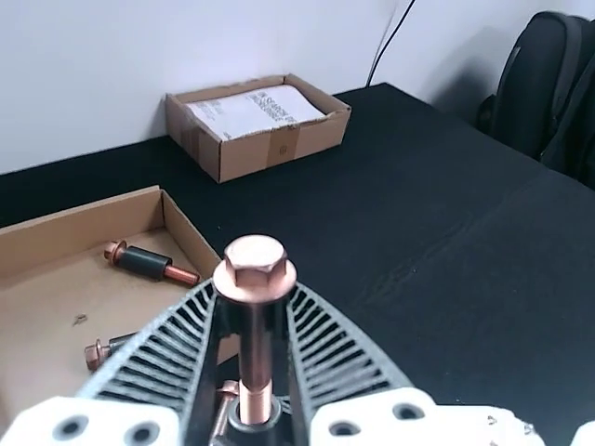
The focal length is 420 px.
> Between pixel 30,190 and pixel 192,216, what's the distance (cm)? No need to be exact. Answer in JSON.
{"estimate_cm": 14}
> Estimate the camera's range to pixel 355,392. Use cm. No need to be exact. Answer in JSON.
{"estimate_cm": 8}
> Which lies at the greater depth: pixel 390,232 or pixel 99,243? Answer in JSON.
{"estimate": "pixel 390,232"}
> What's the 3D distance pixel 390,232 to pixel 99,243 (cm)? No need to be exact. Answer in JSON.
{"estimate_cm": 27}
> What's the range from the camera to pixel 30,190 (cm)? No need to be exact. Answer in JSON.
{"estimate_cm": 37}
